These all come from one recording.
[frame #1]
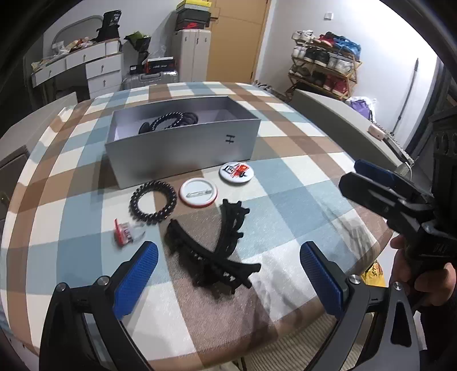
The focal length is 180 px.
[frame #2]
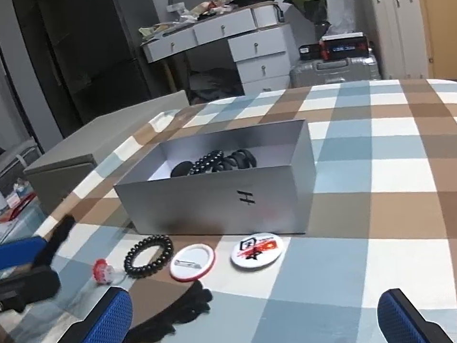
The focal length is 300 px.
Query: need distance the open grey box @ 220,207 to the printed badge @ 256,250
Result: Just about 48mm.
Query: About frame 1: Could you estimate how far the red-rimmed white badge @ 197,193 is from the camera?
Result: Around 189mm.
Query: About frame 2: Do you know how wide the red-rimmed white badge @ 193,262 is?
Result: Close to 42mm.
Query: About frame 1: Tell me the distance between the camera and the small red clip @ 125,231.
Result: 134mm.
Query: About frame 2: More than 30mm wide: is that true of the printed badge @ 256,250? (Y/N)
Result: Y
